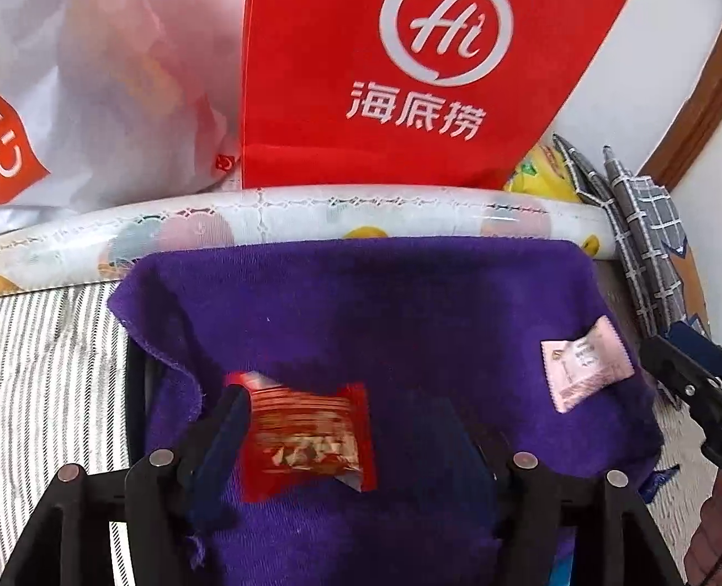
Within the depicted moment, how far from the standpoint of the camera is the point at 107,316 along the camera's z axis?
0.541 feet

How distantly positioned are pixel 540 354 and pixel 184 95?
0.31 meters

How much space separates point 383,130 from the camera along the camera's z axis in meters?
0.21

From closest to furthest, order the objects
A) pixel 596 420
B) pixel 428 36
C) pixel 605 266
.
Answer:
pixel 428 36
pixel 596 420
pixel 605 266

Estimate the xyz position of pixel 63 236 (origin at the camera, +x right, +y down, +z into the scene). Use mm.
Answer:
(-169, -34, 137)

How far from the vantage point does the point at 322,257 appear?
0.19 metres

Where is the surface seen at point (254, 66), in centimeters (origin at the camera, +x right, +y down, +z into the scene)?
(-5.8, -12.8, 15.3)

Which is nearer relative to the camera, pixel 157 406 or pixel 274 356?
pixel 157 406

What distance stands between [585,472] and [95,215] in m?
0.36

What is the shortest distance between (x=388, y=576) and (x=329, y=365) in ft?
0.39

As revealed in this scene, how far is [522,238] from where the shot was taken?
0.788 ft

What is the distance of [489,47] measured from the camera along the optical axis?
15.9 centimetres

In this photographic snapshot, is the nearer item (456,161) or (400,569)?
(400,569)

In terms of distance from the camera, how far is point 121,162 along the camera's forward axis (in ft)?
0.48

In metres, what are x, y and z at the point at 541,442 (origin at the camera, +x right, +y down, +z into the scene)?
(0.121, 0.097, 0.186)

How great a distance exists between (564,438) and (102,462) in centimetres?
28.7

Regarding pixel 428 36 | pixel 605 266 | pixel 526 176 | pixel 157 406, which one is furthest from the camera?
pixel 605 266

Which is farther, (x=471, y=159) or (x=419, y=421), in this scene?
(x=471, y=159)

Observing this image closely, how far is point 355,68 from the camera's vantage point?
6.58 inches

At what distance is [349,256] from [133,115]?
15.2 centimetres

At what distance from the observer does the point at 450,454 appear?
0.292ft

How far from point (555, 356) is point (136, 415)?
262 millimetres

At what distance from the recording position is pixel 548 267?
25.6cm
